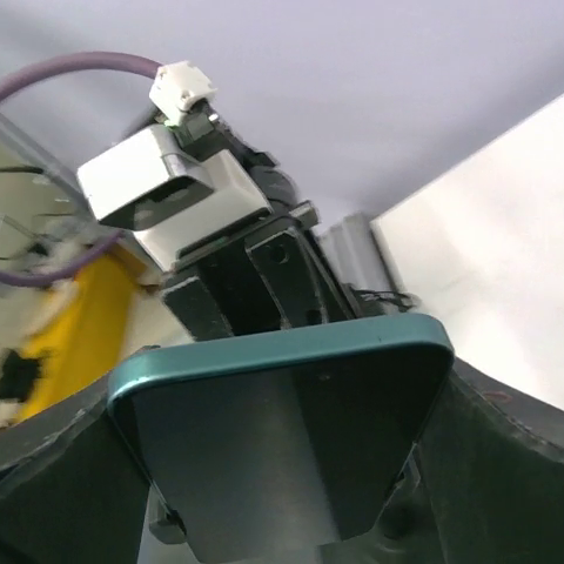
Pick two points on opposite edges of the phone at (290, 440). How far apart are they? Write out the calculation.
True span ~ 6.5 cm
Edges: (138, 463), (424, 421)
Span in pixels = sqrt((424 - 138)**2 + (463 - 421)**2) = 289 px
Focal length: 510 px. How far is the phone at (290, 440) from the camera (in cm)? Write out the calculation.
Distance from the camera = focal length * true span / span in pixels = 510 * 6.5 / 289 = 11.5 cm
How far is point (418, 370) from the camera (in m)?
0.103
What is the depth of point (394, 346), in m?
0.096
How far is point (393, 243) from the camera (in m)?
0.733
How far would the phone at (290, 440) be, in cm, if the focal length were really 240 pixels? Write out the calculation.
Distance from the camera = focal length * true span / span in pixels = 240 * 6.5 / 289 = 5.4 cm
